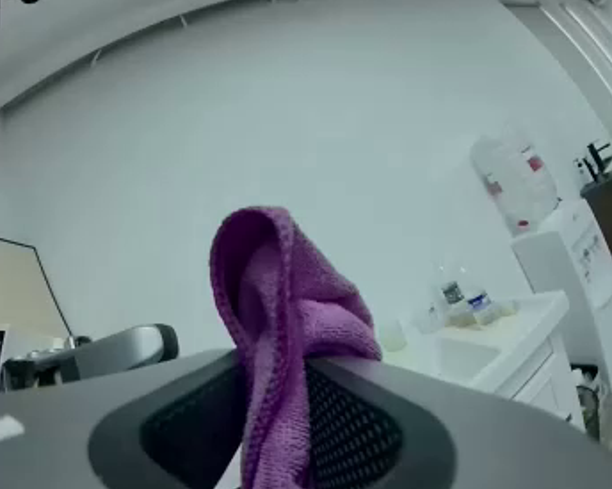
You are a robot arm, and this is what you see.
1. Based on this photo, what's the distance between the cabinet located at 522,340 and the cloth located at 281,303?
71.0 cm or so.
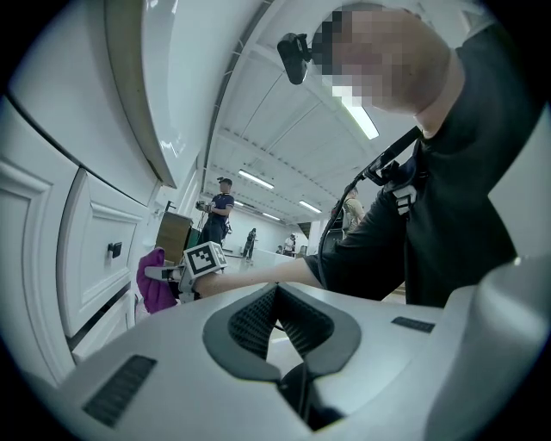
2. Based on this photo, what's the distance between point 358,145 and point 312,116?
112.6 cm or so.
